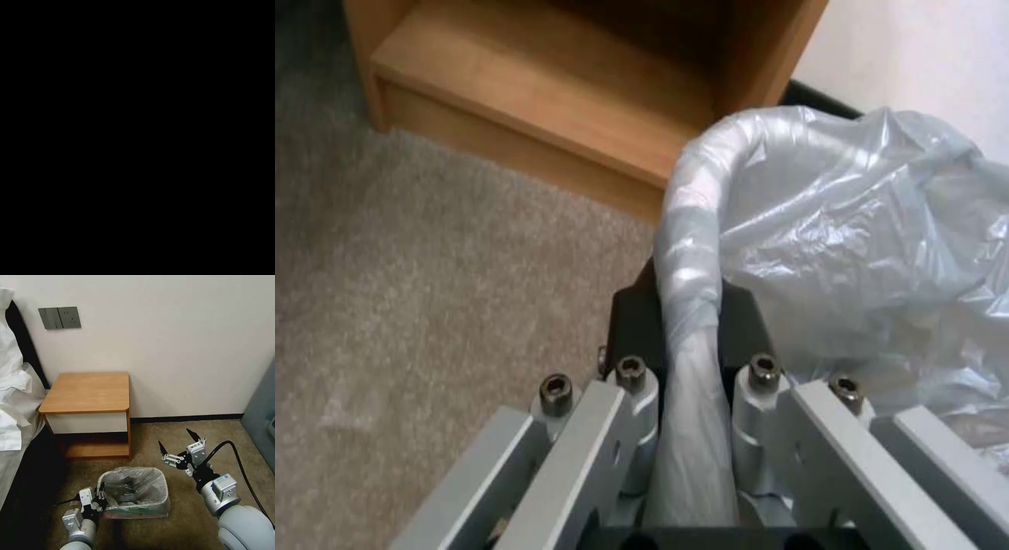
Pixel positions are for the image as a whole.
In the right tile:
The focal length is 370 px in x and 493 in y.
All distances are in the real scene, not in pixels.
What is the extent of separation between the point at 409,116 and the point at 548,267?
0.199 m

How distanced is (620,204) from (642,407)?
0.376m

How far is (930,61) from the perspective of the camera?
62.7cm

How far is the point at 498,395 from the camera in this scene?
32.6 centimetres

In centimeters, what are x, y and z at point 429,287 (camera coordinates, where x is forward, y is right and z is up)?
(35.3, -20.2, -0.9)

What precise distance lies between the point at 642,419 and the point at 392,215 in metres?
0.384

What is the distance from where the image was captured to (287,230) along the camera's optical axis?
33.8 cm

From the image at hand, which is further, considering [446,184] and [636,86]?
[636,86]

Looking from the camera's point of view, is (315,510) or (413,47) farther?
(413,47)

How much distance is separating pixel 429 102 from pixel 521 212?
12.5 cm

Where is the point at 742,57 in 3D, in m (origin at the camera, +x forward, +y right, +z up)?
(0.422, 0.113, 0.185)

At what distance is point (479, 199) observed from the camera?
411 mm

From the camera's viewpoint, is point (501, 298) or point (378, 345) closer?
point (378, 345)

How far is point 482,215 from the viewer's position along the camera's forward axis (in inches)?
15.90

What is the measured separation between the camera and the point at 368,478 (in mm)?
273

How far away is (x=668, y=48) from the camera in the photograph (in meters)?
0.538

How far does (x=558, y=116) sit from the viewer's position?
1.361 ft
